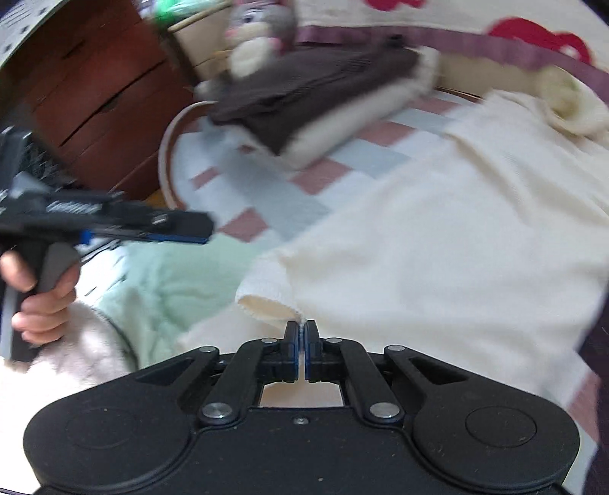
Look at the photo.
The surface at (x=439, y=403) and the surface at (x=410, y=104): how much farther off is the second one? Answer in centimetres. Number only.
36.0
In the actual world, the surface at (x=439, y=403) is how far from the surface at (x=477, y=230)? Answer in centimetres. Number only.
20.3
Tell me the distance between the surface at (x=84, y=124) and the surface at (x=346, y=38). Answer in centimetres. Number only.
63.3
